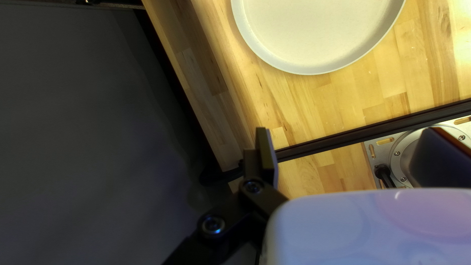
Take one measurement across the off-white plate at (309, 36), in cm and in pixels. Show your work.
Actual size ≈ 21.4 cm
Opposite edges: (243, 37), (383, 37)
Size in the image = 383 - 243 = 140 px
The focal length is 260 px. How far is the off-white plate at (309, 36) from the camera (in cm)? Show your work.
Distance = focal length · actual size / size in the image = 260 · 21.4 / 140 = 39.7 cm
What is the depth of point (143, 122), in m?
0.54
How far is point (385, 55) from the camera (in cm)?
40.9
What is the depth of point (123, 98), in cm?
50.0
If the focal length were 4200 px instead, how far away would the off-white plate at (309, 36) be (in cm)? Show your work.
Distance = focal length · actual size / size in the image = 4200 · 21.4 / 140 = 642.0 cm
